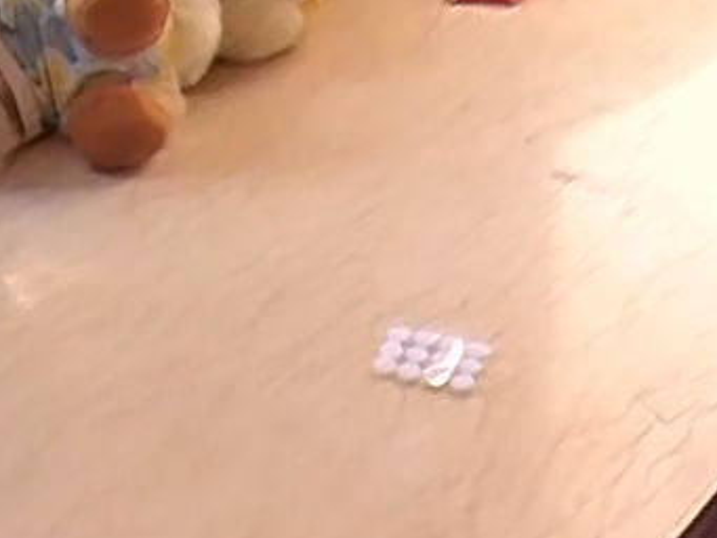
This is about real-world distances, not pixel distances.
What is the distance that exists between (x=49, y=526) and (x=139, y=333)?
0.123 m

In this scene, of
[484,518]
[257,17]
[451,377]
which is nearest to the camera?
[484,518]

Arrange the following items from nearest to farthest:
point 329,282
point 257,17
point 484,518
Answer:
1. point 484,518
2. point 329,282
3. point 257,17

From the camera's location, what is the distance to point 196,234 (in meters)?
0.688

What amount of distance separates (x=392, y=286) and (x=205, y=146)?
17.3 cm

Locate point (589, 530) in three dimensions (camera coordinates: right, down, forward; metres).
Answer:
(0.084, 0.095, 0.516)

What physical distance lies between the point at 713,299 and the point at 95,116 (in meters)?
0.329

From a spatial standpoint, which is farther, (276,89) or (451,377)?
(276,89)

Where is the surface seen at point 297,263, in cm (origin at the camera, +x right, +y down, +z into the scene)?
(-3.0, -0.3, 66.1)

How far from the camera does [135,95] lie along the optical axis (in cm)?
73.9

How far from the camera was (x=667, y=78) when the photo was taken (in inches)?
31.14

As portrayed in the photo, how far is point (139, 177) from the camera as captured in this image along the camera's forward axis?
2.391 ft

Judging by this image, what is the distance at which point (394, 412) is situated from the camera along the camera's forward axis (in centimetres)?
57.4

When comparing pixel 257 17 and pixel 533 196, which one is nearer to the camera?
pixel 533 196

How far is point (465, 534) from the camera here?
515 mm

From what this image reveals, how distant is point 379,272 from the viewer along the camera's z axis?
651mm

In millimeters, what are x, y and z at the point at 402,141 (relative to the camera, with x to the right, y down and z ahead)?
(24, -71, 754)

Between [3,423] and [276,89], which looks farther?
[276,89]

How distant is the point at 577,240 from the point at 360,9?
0.989 feet

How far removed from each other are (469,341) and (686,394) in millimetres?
92

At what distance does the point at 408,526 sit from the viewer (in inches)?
20.40

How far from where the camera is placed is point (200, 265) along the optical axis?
66.7 centimetres

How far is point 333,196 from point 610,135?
15.4cm
